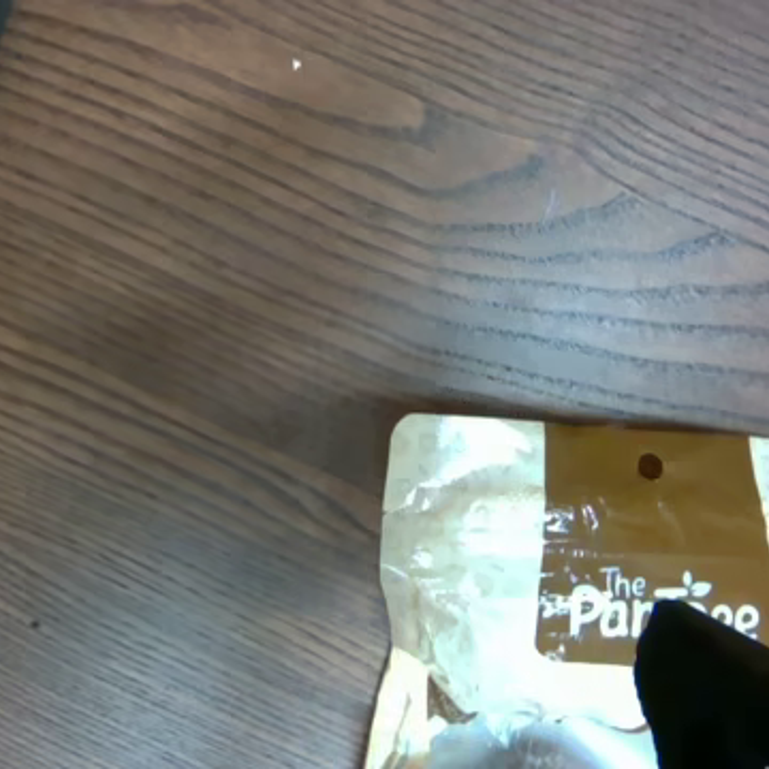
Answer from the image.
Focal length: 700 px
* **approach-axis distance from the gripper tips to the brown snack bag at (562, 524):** 0.084 meters.
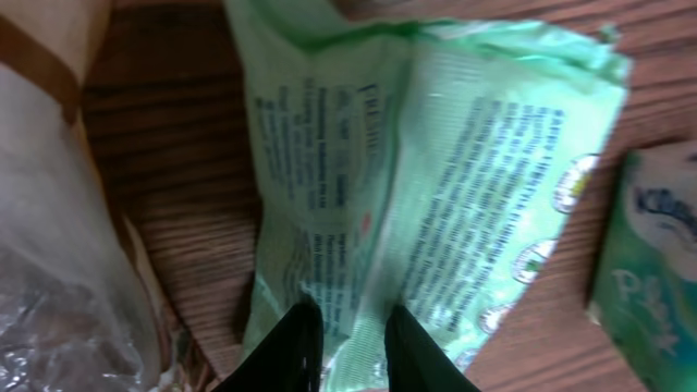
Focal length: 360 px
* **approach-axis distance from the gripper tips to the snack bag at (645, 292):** 0.014 meters.
